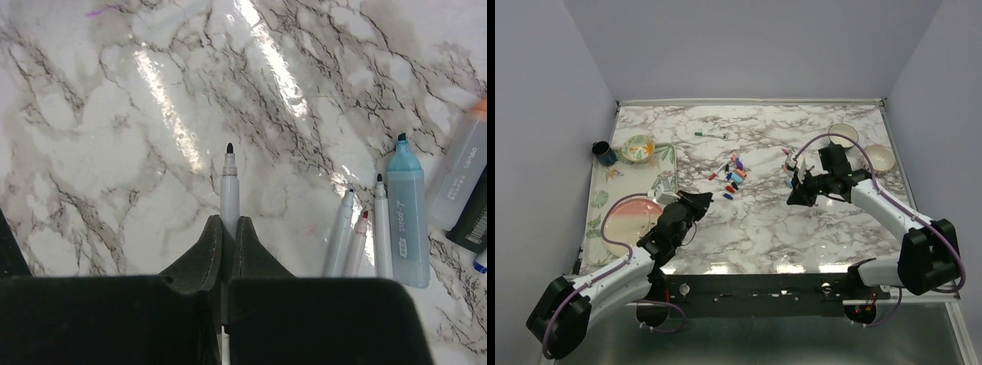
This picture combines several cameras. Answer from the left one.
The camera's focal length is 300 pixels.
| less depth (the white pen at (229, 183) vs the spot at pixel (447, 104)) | the white pen at (229, 183) |
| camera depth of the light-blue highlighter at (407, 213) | 195 mm |
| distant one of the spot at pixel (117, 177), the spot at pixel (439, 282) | the spot at pixel (117, 177) |
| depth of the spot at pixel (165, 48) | 231 mm |
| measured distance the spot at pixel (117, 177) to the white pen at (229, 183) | 150 mm |
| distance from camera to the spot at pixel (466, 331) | 211 mm |
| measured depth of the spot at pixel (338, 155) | 216 mm |
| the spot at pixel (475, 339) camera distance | 210 mm |
